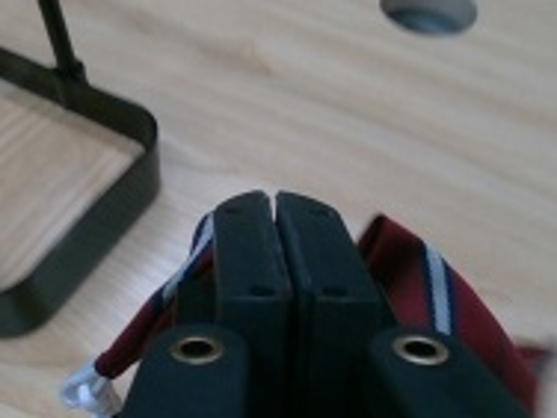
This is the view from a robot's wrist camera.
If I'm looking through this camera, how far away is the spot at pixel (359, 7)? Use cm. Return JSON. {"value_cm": 34.2}
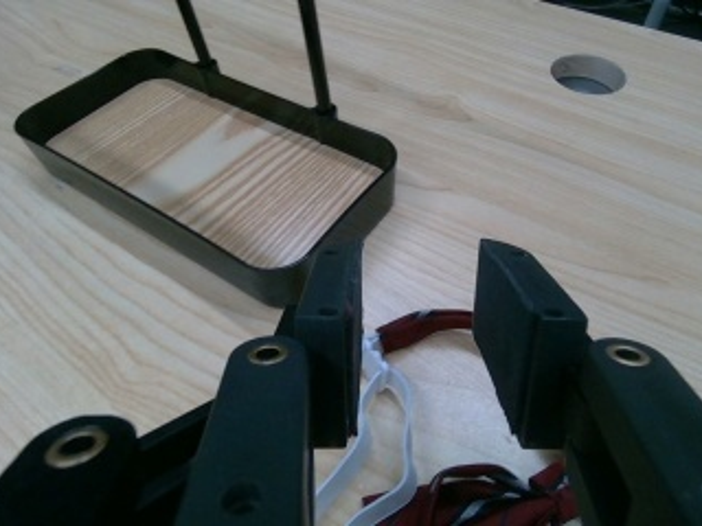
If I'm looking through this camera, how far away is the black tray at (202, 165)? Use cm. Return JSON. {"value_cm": 26.8}
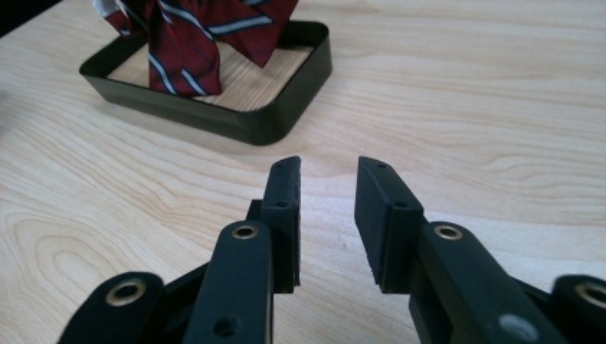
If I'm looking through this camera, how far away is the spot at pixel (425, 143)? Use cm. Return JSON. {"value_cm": 17.7}
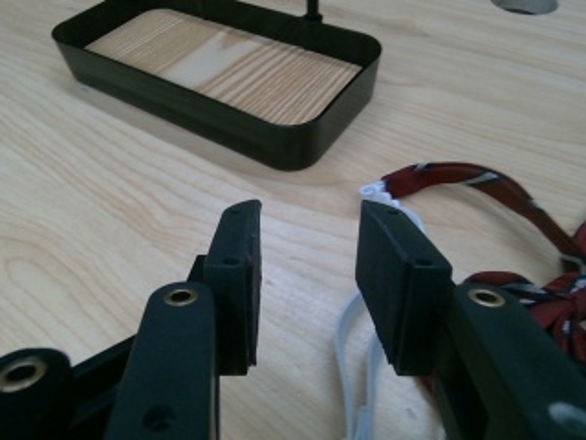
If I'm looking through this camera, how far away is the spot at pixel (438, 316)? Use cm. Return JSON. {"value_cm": 7.5}
